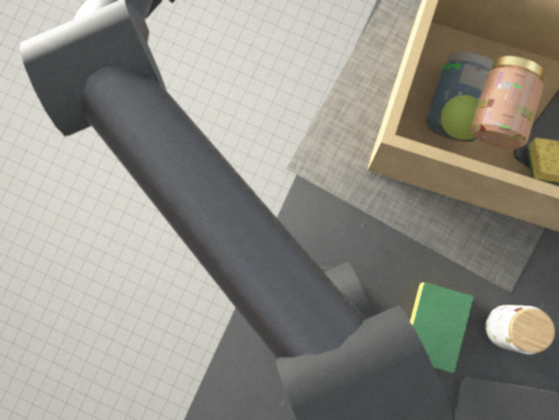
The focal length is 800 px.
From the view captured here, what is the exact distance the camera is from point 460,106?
3.459 feet

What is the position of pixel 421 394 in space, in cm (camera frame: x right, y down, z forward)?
(10.9, 14.1, 61.0)

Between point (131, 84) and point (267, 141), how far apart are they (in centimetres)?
139.6

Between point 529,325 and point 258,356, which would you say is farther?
point 258,356

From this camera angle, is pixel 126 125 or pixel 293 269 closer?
pixel 293 269

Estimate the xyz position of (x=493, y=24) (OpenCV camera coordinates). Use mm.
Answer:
(308, -266, 1142)

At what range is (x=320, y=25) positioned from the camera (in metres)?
2.180

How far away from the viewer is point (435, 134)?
1192 mm

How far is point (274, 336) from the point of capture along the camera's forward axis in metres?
0.661

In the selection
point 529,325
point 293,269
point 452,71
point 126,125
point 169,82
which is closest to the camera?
point 293,269

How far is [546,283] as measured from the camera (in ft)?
3.831

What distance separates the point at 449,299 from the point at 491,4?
1.353ft

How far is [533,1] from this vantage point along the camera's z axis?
1.031 metres

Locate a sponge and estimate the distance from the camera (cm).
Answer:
(441,323), 113.3 cm

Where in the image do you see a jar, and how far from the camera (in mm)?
[508, 102], 992 mm

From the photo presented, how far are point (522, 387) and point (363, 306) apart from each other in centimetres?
31.9

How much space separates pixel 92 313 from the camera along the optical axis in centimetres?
211.7

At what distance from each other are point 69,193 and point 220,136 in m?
0.438

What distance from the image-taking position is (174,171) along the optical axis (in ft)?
2.353
